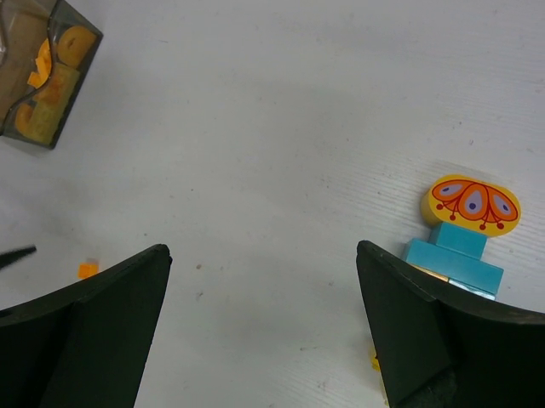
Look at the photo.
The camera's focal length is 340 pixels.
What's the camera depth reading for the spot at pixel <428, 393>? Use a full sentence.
Measured from the camera, the spot at pixel <428, 393> is 80 mm away.

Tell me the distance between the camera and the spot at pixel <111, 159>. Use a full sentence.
The spot at pixel <111, 159> sits 373 mm from the camera.

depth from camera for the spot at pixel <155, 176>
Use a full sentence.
The spot at pixel <155, 176> is at a depth of 356 mm.

